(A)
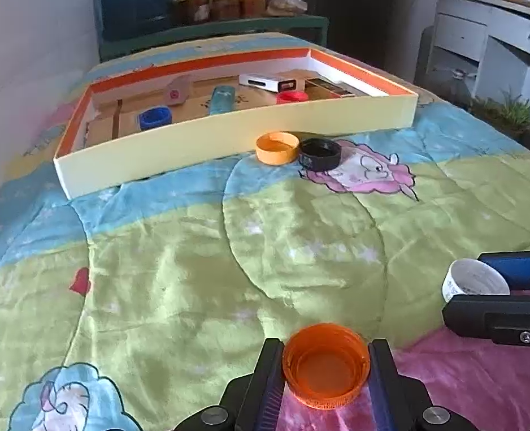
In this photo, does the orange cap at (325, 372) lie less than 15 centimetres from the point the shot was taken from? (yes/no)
yes
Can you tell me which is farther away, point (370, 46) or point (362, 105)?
point (370, 46)
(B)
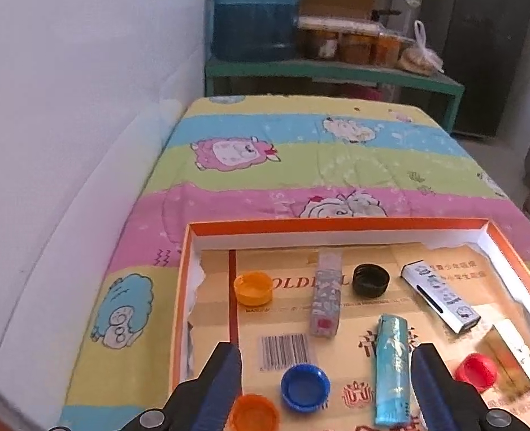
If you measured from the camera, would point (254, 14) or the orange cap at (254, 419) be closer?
the orange cap at (254, 419)
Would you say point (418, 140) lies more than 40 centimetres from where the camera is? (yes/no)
yes
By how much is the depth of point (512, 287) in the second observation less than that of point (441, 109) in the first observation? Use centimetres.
8.7 centimetres
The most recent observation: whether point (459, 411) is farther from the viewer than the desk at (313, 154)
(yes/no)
no
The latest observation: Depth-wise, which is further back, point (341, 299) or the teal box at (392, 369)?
point (341, 299)
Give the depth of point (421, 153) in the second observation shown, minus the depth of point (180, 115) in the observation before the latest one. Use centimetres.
18.9 centimetres
